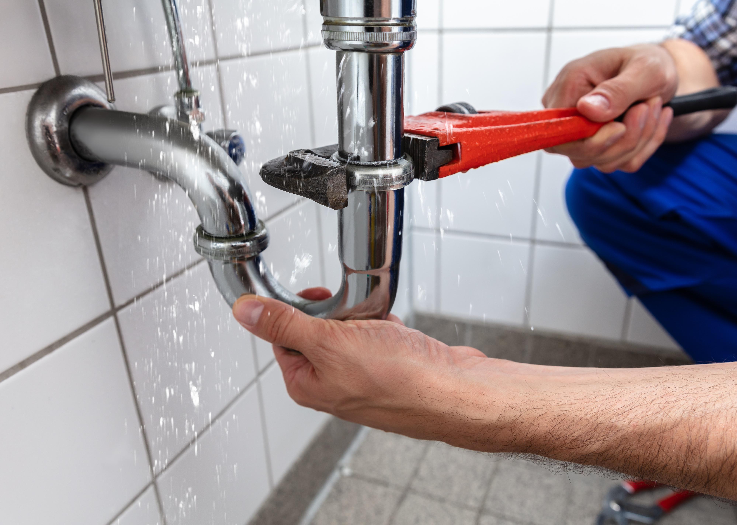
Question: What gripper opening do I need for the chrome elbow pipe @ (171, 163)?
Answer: 3.1 cm.

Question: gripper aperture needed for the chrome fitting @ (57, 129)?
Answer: 6.1 cm.

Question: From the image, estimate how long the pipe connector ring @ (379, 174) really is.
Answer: 3.7 cm.

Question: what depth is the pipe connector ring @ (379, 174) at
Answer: 41.1 cm.

